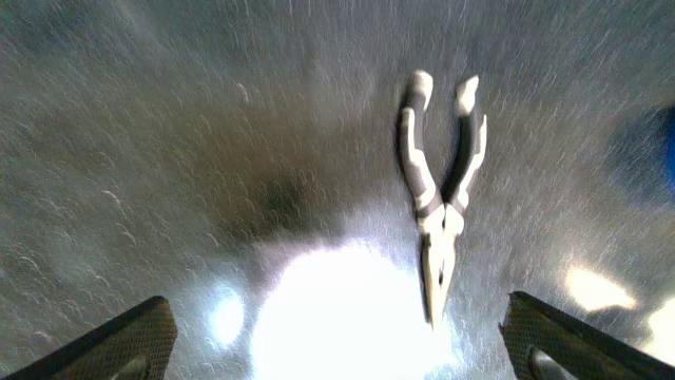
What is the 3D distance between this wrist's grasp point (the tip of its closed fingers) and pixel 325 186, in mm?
143

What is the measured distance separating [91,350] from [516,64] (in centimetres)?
30.2

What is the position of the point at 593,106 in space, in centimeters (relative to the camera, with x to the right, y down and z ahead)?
(21.1, -6.8, 27.1)

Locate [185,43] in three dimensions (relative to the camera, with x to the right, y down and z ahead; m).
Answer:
(-0.096, -0.097, 0.225)

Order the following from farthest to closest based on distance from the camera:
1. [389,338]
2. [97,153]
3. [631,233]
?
[631,233] > [389,338] > [97,153]

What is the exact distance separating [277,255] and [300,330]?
5.2 cm

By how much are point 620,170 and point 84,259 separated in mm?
394

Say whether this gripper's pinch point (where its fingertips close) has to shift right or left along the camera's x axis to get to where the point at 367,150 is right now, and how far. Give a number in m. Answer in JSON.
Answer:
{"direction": "right", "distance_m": 0.026}

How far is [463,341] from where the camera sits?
24.5 centimetres

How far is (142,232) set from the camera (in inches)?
8.43

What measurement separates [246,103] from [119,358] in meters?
0.18

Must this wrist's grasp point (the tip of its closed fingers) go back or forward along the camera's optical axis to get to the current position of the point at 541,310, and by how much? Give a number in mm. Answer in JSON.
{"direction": "back", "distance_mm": 19}

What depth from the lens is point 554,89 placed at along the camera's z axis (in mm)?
266

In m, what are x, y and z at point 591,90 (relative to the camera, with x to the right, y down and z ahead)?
(0.209, -0.081, 0.272)

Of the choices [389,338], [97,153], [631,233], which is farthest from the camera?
[631,233]

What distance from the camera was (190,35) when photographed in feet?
0.74

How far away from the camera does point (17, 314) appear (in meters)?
0.20

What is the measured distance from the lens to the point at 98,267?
209mm

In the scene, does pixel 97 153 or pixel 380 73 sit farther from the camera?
pixel 380 73

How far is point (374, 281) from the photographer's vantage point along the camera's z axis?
237 millimetres

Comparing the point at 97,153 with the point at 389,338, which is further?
the point at 389,338

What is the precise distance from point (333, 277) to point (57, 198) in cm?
18.0

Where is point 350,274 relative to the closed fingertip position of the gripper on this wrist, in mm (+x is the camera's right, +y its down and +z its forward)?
(14, 22, 138)

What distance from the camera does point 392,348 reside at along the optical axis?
0.774 feet

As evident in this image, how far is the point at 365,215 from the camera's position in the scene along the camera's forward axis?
0.780ft

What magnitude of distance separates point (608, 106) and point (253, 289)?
309mm

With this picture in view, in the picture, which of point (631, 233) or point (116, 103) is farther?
point (631, 233)
